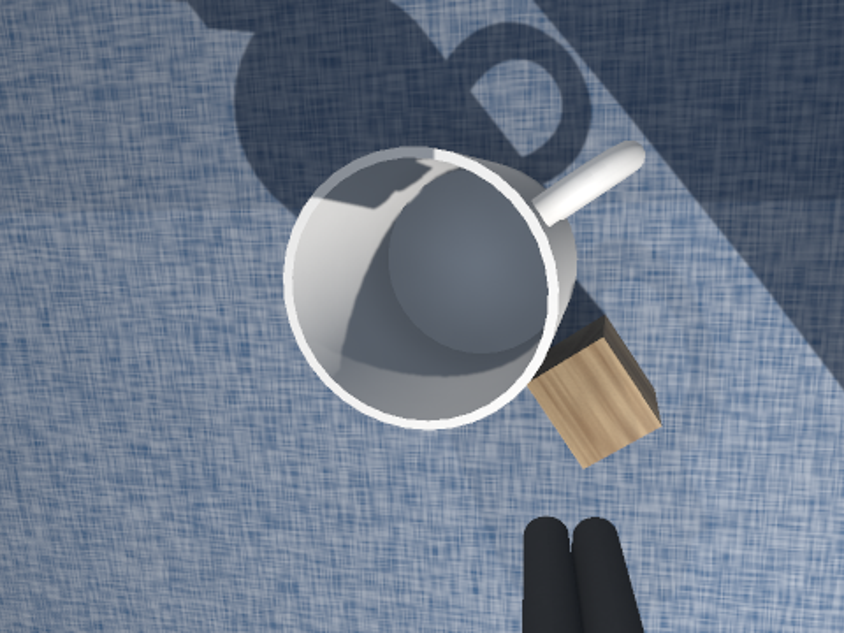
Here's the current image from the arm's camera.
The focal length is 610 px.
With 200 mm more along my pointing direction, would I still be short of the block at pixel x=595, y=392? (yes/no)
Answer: no
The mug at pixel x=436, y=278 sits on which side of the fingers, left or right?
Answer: left
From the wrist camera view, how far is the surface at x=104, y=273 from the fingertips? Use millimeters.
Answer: roughly 278 mm
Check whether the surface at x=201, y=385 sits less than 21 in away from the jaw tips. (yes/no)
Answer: yes
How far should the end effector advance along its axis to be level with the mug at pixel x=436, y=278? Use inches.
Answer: roughly 5.7 in
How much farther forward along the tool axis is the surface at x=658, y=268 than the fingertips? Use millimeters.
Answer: roughly 136 mm
